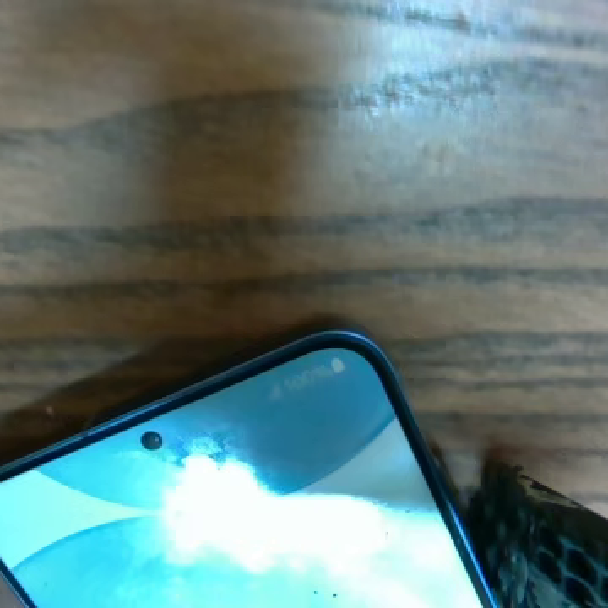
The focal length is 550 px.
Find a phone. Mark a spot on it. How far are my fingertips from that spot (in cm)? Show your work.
Where the fingertips would meet: at (225, 499), depth ≈ 9.5 cm
Phone: at (254, 495), depth ≈ 9.0 cm
Forward = object depth - fingertip depth = 9.0 - 9.5 = -0.5 cm
Right of the fingertips ≈ 0.5 cm
Down from the fingertips ≈ -0.2 cm
Total distance = sqrt(forward^2 + right^2 + down^2) = sqrt((-0.5)^2 + 0.5^2 + (-0.2)^2) = 0.7 cm
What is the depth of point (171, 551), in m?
0.094
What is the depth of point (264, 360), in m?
0.086
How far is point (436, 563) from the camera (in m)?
0.093
